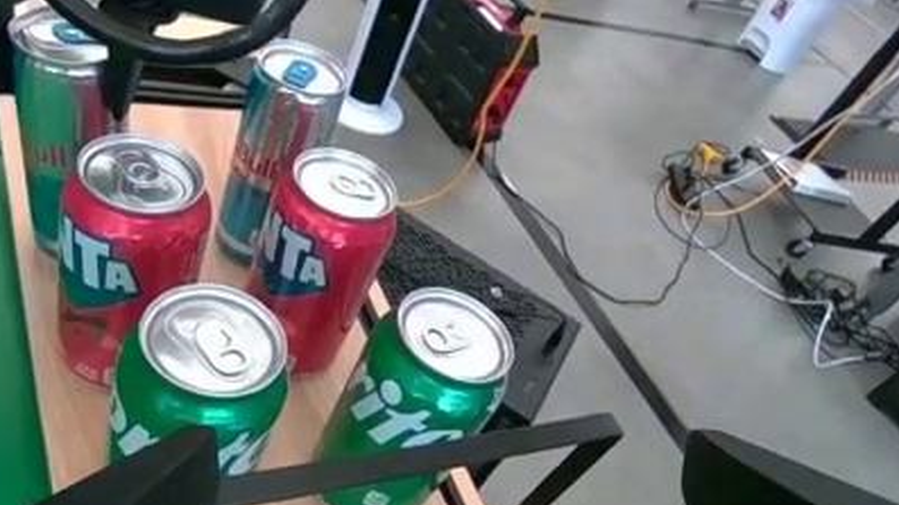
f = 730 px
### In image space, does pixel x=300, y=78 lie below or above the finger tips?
above

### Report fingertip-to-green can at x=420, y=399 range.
about 193 mm

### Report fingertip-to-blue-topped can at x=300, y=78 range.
about 329 mm

